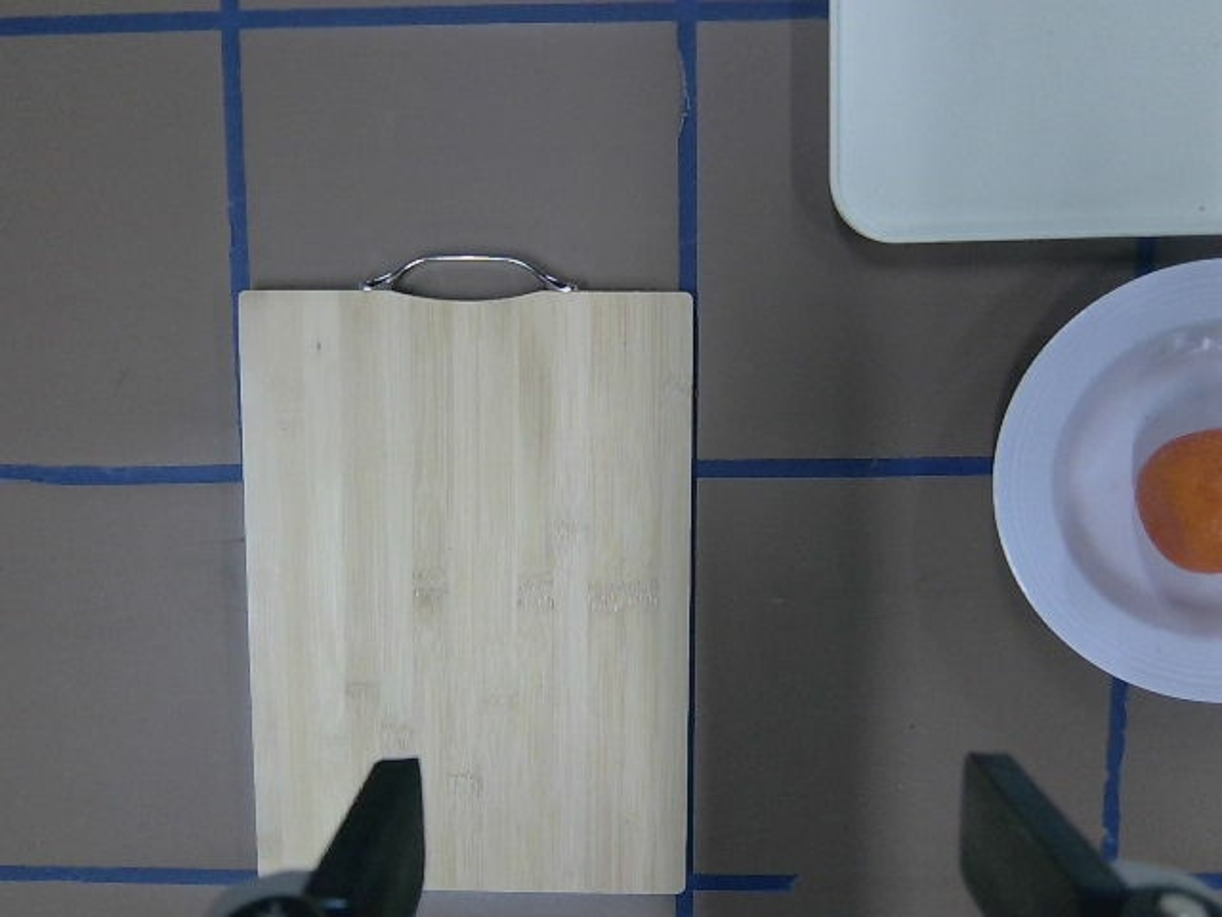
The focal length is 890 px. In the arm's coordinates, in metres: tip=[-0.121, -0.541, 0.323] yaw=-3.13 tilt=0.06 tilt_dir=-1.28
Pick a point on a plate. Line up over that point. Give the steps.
Plate: at (1127, 381)
Spot straight below the gripper: (654, 534)
Offset right in the image ≈ 0.246 m
Offset up in the image ≈ 0.078 m
Image right, in the arm's axes = (cos(yaw), sin(yaw)) = (cos(-3.13), sin(-3.13)) = (-1.000, -0.012)
Image up, in the arm's axes = (-sin(yaw), cos(yaw)) = (0.012, -1.000)
Move = offset right × image right + offset up × image up = 0.246 × (-1.000, -0.012) + 0.078 × (0.012, -1.000) = (-0.245, -0.081) m
New position = tip + move = (-0.121, -0.541) + (-0.245, -0.081) = (-0.366, -0.622) m
Distance to move = √((-0.245)² + (-0.081)²) = 0.258 m
Lined up to begin with (within 0.02 m)? 0.258 ≥ 0.02, so no
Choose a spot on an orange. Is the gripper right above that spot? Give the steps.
Orange: at (1180, 476)
Spot straight below the gripper: (654, 534)
Offset right in the image ≈ 0.258 m
Offset up in the image ≈ 0.030 m
Image right, in the arm's axes = (cos(yaw), sin(yaw)) = (cos(-3.13), sin(-3.13)) = (-1.000, -0.012)
Image up, in the arm's axes = (-sin(yaw), cos(yaw)) = (0.012, -1.000)
Move = offset right × image right + offset up × image up = 0.258 × (-1.000, -0.012) + 0.030 × (0.012, -1.000) = (-0.258, -0.033) m
New position = tip + move = (-0.121, -0.541) + (-0.258, -0.033) = (-0.379, -0.574) m
Distance to move = √((-0.258)² + (-0.033)²) = 0.260 m
Lined up (within 0.02 m)? 0.260 ≥ 0.02, so no
